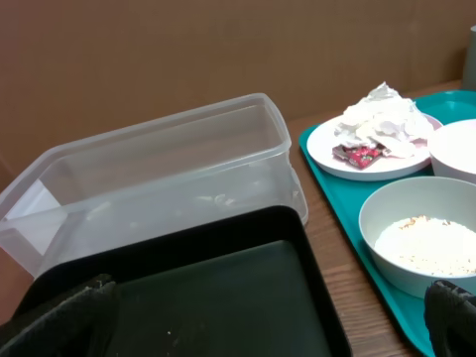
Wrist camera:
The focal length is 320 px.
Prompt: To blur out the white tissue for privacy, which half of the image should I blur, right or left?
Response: right

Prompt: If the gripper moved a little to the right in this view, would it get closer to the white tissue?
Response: yes

